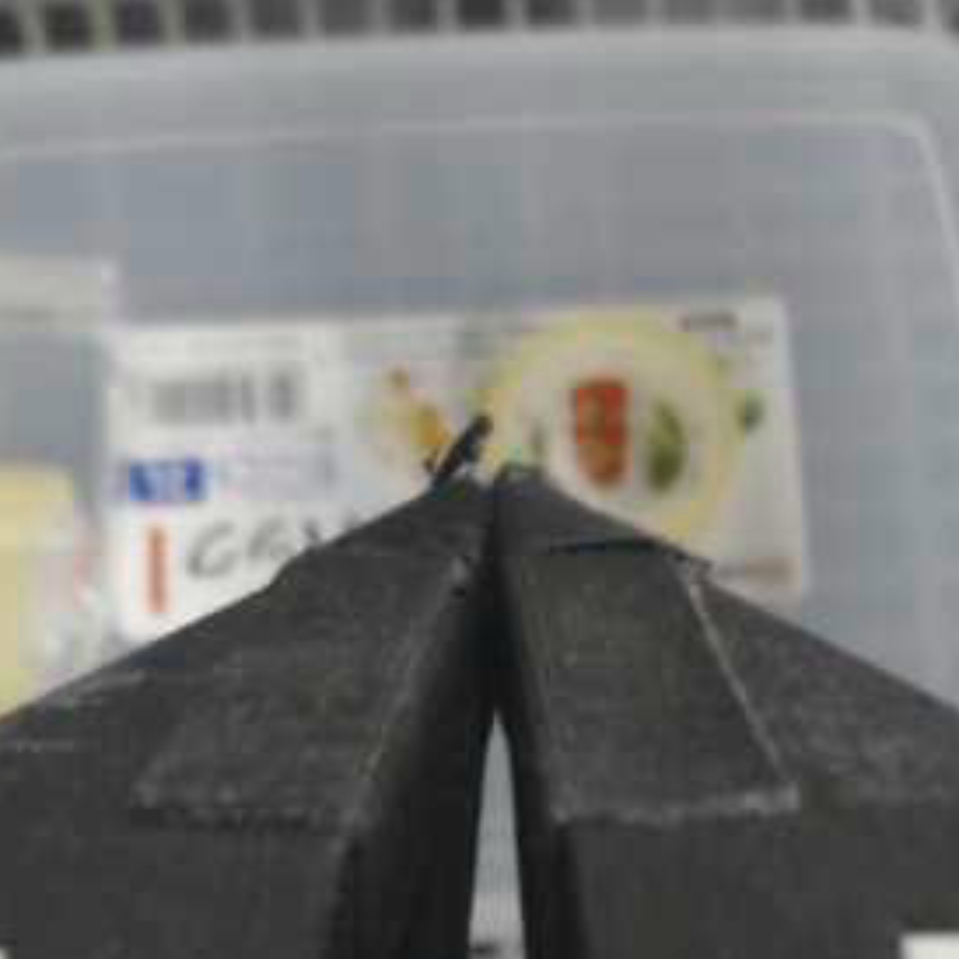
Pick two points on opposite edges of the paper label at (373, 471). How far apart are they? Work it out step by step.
Physical size ≈ 11.4 cm
Endpoints: (113, 484), (795, 452)
Size in the image = √((795 − 113)² + (484 − 452)²) = 683 px
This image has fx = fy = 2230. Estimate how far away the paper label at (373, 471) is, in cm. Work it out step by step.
Depth = focal length × physical size ÷ size in the image = 2230 × 11.4 ÷ 683 = 37.2 cm
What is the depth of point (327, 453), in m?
0.38
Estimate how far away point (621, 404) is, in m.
0.38
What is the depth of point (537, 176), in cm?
39.0
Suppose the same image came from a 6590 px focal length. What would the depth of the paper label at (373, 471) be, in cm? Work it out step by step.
Depth = focal length × physical size ÷ size in the image = 6590 × 11.4 ÷ 683 = 110.0 cm
